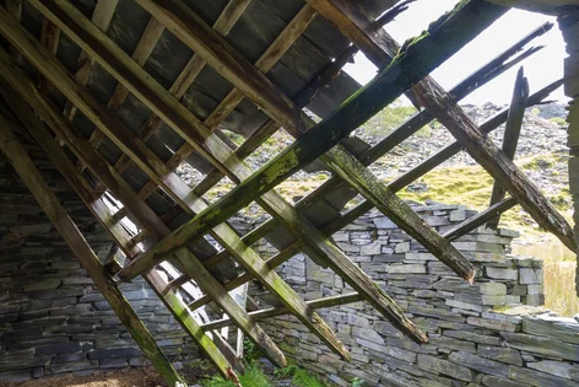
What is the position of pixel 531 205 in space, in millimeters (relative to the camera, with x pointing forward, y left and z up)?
(1967, -1091, -56)

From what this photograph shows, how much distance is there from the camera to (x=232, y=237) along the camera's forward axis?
9.59 ft

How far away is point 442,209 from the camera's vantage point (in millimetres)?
3864

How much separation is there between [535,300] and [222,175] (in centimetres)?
283

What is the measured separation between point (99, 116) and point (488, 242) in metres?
3.09

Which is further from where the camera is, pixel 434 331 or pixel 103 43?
pixel 434 331

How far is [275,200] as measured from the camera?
2.54 metres

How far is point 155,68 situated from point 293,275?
158 inches

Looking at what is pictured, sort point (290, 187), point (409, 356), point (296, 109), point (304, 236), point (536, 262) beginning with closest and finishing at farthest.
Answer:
point (296, 109), point (304, 236), point (536, 262), point (409, 356), point (290, 187)

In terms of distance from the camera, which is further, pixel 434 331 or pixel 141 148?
pixel 434 331

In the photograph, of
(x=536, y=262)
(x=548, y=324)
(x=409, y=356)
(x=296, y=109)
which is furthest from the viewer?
(x=409, y=356)

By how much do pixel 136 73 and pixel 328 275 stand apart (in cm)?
366

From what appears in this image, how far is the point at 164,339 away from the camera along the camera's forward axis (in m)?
5.95

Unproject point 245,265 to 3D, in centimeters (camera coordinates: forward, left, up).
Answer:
(294, 29, -49)

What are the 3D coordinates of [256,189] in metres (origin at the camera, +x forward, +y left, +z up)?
(2.18, 0.16, 0.02)

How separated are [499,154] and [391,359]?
321 centimetres

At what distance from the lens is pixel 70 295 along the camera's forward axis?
222 inches

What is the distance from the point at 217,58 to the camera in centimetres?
190

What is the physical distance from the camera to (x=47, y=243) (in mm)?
5572

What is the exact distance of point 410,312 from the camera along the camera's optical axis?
424 cm

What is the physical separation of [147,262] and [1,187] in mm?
3360

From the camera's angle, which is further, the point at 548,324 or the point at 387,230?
the point at 387,230

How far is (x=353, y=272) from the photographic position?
263cm
